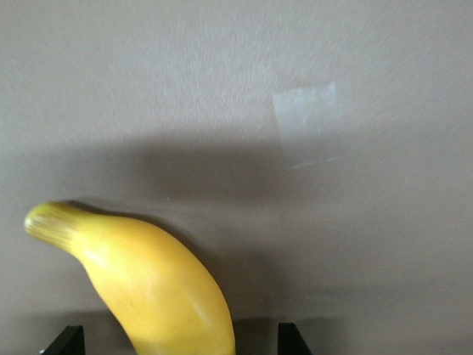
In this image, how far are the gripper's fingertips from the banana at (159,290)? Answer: 56 mm
